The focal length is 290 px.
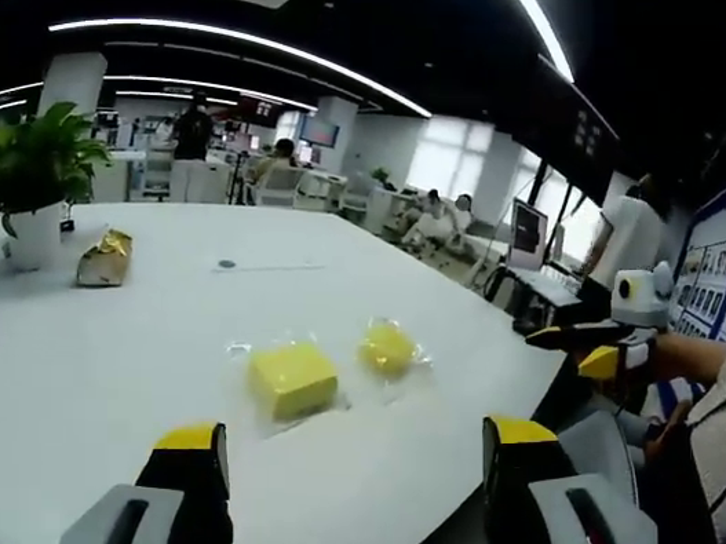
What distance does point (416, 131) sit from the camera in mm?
5561

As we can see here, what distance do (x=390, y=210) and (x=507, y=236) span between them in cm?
198.2

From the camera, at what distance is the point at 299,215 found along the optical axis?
1218 mm

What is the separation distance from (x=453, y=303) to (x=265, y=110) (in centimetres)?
343.9

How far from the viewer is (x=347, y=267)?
30.79 inches

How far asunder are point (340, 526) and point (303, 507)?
0.038 metres

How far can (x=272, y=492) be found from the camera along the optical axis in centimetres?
19.5

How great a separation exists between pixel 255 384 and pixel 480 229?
4818mm

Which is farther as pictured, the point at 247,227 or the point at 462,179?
the point at 462,179

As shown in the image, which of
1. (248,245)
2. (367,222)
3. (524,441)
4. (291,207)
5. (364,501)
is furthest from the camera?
(367,222)

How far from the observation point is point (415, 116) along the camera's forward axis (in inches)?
218.55

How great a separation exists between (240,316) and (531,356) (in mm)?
630

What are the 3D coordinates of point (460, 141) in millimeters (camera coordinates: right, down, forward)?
(1861, -2507, 4953)

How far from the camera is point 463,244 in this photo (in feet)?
13.816

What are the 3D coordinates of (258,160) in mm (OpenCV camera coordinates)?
(-1203, -1311, 3071)

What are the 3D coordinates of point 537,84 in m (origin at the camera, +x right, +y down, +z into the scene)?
(0.557, -0.605, 0.662)

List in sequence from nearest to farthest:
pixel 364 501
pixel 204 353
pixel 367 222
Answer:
pixel 364 501, pixel 204 353, pixel 367 222

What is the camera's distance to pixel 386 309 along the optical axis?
611 mm

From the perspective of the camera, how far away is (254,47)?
3715mm

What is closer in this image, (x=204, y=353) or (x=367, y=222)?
(x=204, y=353)

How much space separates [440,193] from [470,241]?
10.638 feet

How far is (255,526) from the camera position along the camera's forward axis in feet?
0.515
